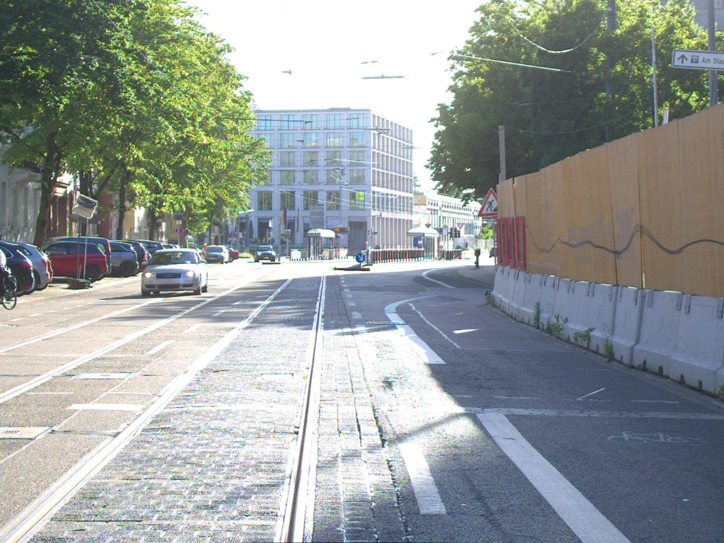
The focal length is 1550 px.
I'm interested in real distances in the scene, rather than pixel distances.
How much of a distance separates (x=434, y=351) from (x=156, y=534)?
44.3 ft

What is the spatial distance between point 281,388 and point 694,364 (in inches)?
189

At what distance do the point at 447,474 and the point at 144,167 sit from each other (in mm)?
70013

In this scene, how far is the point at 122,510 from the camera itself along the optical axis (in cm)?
861

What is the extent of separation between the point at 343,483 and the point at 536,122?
5447 centimetres

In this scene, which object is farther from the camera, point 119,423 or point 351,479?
point 119,423

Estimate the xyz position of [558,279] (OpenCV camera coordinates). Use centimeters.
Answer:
(376, 16, 2974)

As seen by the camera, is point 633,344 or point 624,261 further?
point 624,261

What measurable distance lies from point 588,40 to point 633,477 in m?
43.5

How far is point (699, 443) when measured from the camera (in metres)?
12.2

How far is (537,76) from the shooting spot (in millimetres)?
54852

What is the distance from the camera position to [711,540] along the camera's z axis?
804 centimetres

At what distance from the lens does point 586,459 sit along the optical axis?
1102 cm

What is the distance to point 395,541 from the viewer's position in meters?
7.91

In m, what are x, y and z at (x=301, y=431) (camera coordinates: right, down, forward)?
(-0.48, 1.27, 12.34)

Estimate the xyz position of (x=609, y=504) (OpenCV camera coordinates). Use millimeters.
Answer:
(1445, 1348, 9065)

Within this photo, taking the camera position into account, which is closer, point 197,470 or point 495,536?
point 495,536

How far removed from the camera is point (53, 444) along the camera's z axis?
1134 cm

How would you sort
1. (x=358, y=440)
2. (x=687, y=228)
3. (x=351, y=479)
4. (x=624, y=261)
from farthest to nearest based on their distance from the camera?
(x=624, y=261)
(x=687, y=228)
(x=358, y=440)
(x=351, y=479)

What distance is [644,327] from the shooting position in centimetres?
2041

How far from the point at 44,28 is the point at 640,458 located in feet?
88.6

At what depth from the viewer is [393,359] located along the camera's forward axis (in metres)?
19.8

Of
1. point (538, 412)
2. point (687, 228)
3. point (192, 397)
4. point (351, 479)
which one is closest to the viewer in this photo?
point (351, 479)
